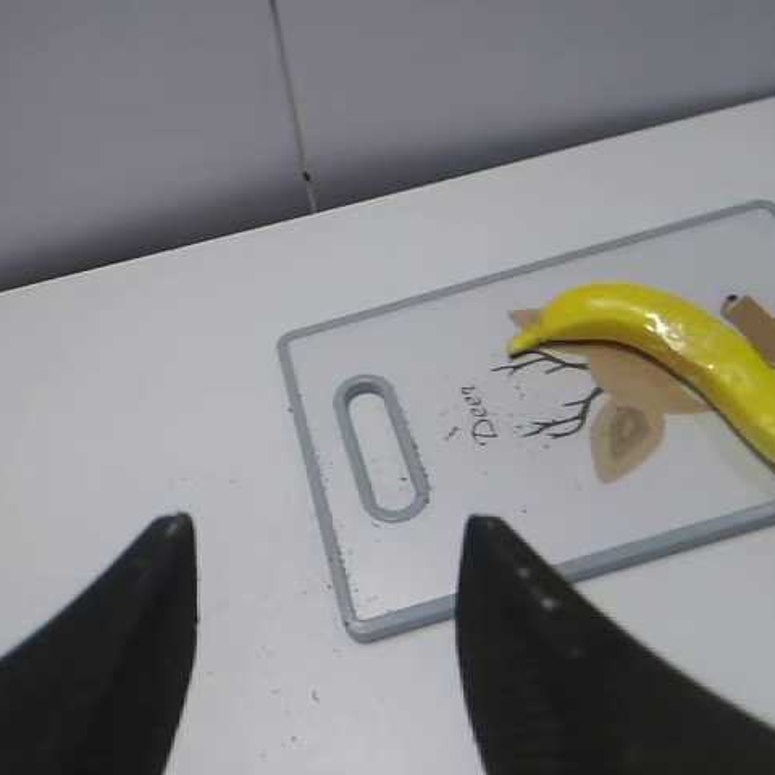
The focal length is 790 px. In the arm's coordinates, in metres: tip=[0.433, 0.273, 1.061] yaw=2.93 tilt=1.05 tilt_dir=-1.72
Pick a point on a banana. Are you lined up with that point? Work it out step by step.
Banana: pixel (688, 339)
Going straight down, the gripper lands: below the image
Offset right in the image ≈ 0.185 m
Offset up in the image ≈ 0.253 m
Image right, in the arm's axes = (cos(yaw), sin(yaw)) = (cos(2.93), sin(2.93)) = (-0.978, 0.210)
Image up, in the arm's axes = (-sin(yaw), cos(yaw)) = (-0.210, -0.978)
Move = offset right × image right + offset up × image up = 0.185 × (-0.978, 0.210) + 0.253 × (-0.210, -0.978) = (-0.234, -0.209) m
Goal = tip + move = (0.433, 0.273) + (-0.234, -0.209) = (0.199, 0.064) m
Length of the move = √((-0.234)² + (-0.209)²) = 0.314 m
Lined up (within 0.02 m)? 0.314 ≥ 0.02, so no
